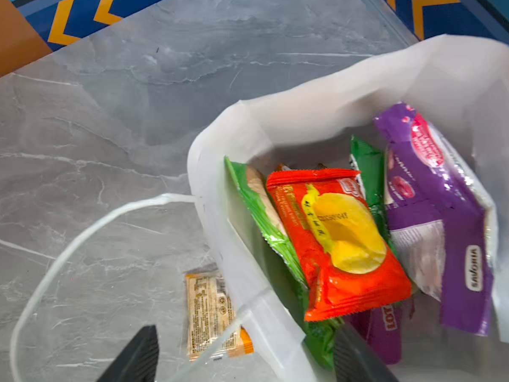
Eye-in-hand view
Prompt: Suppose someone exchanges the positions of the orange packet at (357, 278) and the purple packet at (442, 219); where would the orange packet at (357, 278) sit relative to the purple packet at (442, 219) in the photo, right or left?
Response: Right

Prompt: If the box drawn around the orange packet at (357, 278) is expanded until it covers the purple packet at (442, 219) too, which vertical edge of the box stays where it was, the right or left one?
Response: Left

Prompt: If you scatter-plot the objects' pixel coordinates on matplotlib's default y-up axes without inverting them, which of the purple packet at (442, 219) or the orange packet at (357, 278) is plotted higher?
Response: The orange packet

